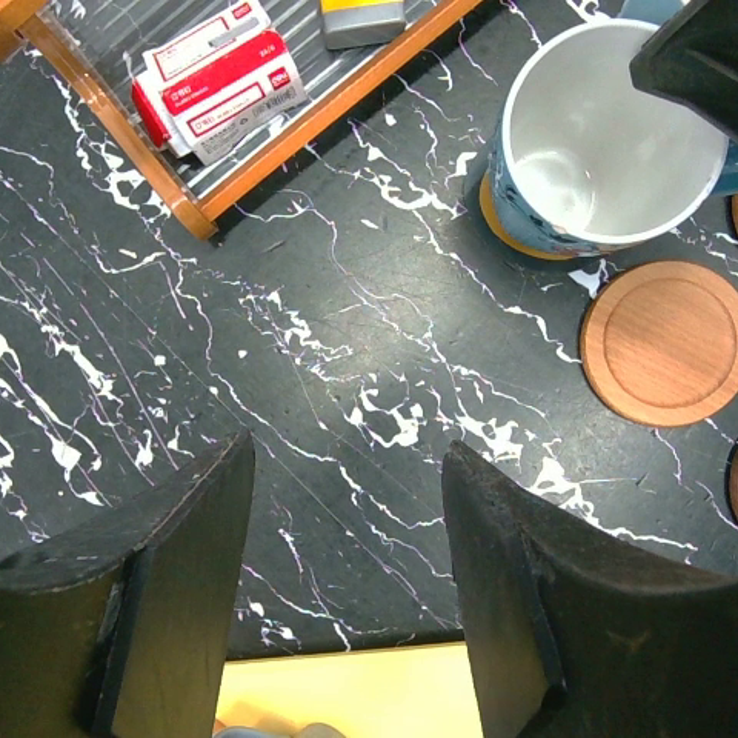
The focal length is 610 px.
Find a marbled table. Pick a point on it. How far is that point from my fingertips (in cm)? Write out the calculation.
Where the fingertips would meet: pixel (344, 449), depth ~ 14.9 cm
Marbled table: pixel (332, 354), depth ~ 34.1 cm
Ahead = object depth - fingertip depth = 34.1 - 14.9 = 19.2 cm
Right of the fingertips ~ -0.9 cm
Down from the fingertips ~ -2.9 cm
Total distance = sqrt(ahead**2 + right**2 + down**2) = sqrt(19.2**2 + (-0.9)**2 + (-2.9)**2) = 19.4 cm
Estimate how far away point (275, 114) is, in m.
0.334
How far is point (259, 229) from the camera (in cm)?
34.3
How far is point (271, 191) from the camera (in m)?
0.342
